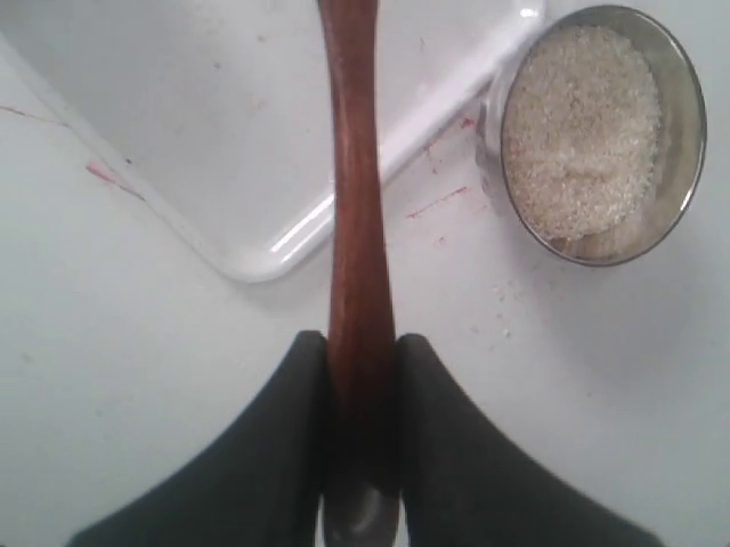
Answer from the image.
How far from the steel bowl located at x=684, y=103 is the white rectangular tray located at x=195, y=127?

11.1in.

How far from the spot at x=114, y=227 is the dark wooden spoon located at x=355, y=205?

9.1in.

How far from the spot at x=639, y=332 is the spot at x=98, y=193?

14.9in.

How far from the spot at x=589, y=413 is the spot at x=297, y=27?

13.0in.

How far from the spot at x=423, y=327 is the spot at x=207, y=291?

5.4in.

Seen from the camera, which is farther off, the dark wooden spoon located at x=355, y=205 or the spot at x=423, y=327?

The spot at x=423, y=327.

